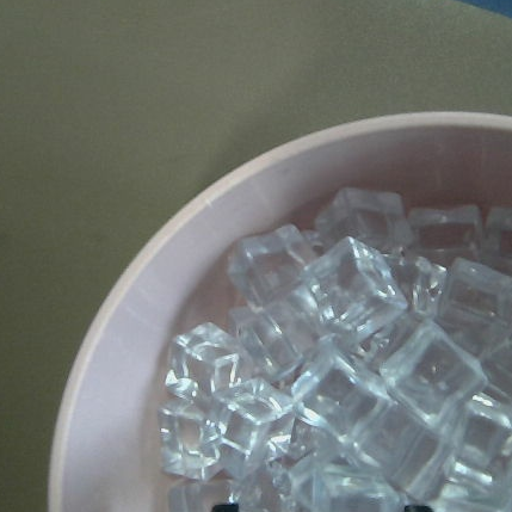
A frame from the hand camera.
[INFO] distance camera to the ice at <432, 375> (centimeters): 17
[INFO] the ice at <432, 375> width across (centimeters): 3
